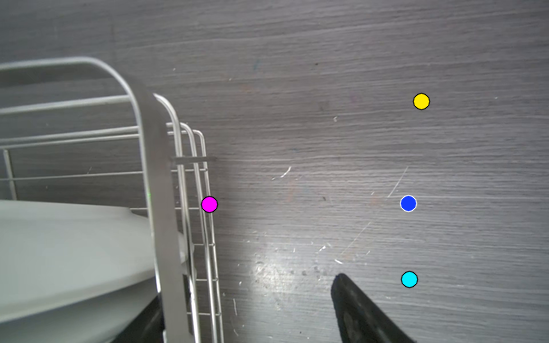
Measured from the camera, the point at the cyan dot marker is 16.5 centimeters away.
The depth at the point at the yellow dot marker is 15.1 centimeters.
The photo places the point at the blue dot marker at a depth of 15.9 centimeters.
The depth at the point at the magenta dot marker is 18.3 centimeters.
